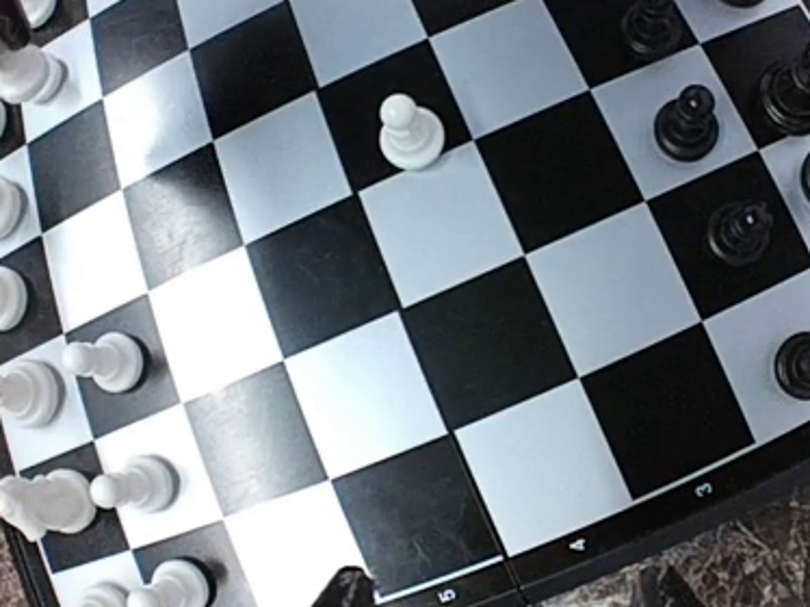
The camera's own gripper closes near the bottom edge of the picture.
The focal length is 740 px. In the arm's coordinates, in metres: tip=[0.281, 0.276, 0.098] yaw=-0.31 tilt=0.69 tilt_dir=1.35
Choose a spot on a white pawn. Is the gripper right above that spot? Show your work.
White pawn: at (29, 72)
Where the gripper would land: (530, 523)
Error right in the image ≈ -0.120 m
Error up in the image ≈ 0.102 m
Image right, in the arm's axes = (cos(yaw), sin(yaw)) = (cos(-0.31), sin(-0.31)) = (0.952, -0.305)
Image up, in the arm's axes = (-sin(yaw), cos(yaw)) = (0.305, 0.952)
Move = error right · image right + error up · image up = -0.120 · (0.952, -0.305) + 0.102 · (0.305, 0.952) = (-0.083, 0.134) m
Target = tip + move = (0.281, 0.276) + (-0.083, 0.134) = (0.198, 0.410) m
Distance to move = √((-0.083)² + 0.134²) = 0.158 m
Lined up (within 0.02 m)? 0.158 ≥ 0.02, so no
